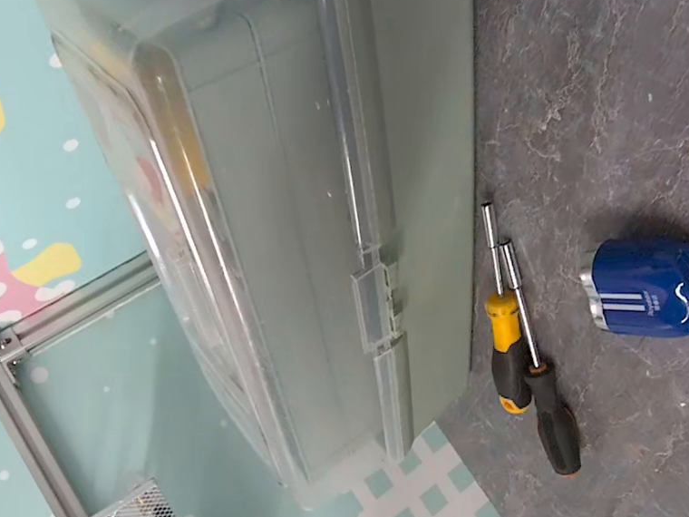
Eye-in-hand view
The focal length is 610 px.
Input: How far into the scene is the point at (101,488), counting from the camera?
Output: In camera coordinates, the point at (101,488) has a depth of 0.719 m.
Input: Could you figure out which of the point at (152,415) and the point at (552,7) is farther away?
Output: Comparing the point at (552,7) and the point at (152,415), the more distant object is the point at (152,415).
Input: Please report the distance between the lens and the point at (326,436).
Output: The distance between the lens and the point at (326,436) is 0.523 m.
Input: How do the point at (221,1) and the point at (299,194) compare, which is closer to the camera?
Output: Of the point at (221,1) and the point at (299,194), nearest the camera position is the point at (221,1).
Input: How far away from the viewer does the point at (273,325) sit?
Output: The distance from the camera to the point at (273,325) is 0.426 m.
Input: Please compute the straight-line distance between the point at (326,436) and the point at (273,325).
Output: distance from the point at (326,436) to the point at (273,325) is roughly 0.145 m
